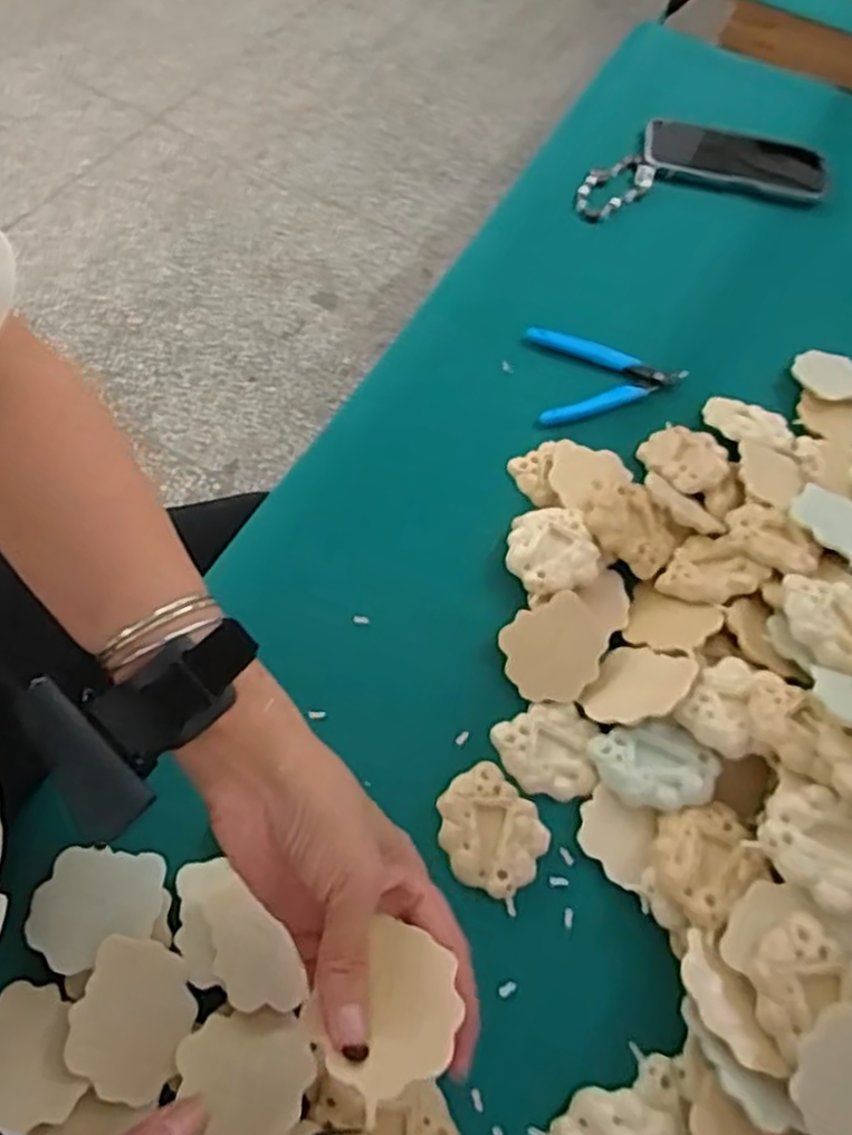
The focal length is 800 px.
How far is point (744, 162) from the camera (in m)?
0.78
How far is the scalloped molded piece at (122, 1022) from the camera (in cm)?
37.2
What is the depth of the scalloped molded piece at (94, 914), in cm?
40.3
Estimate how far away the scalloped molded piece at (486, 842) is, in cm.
44.4
